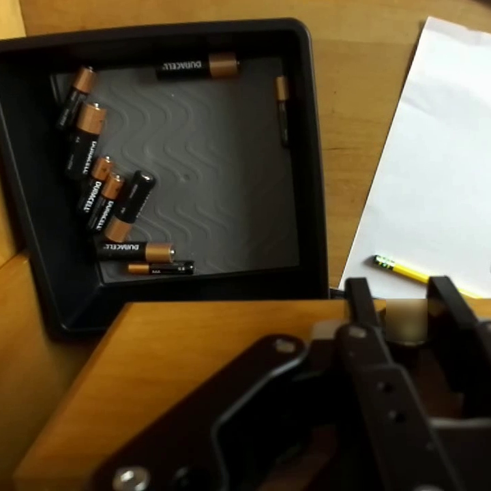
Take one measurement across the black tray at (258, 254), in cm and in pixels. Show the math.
True span ≈ 16.8 cm
Edge pixels: (10, 191), (319, 157)
Apparent span = √((319 − 10)² + (191 − 157)²) = 311 px
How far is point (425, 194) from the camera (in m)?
0.339
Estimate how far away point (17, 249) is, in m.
0.291
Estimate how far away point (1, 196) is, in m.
0.276
